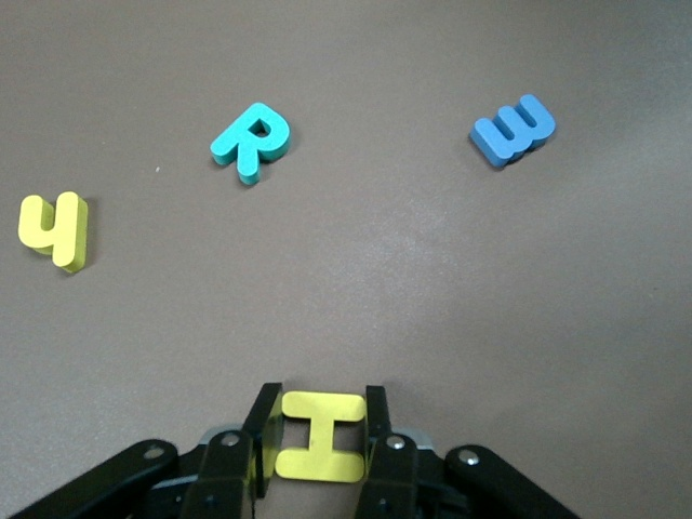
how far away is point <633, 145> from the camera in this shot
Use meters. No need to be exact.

0.20 m

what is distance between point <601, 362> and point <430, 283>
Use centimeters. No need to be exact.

8 cm

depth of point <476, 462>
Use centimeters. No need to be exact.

11 cm

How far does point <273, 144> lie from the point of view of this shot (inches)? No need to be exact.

7 in

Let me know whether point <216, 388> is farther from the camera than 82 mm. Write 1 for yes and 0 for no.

1

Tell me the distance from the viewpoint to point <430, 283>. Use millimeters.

177 mm

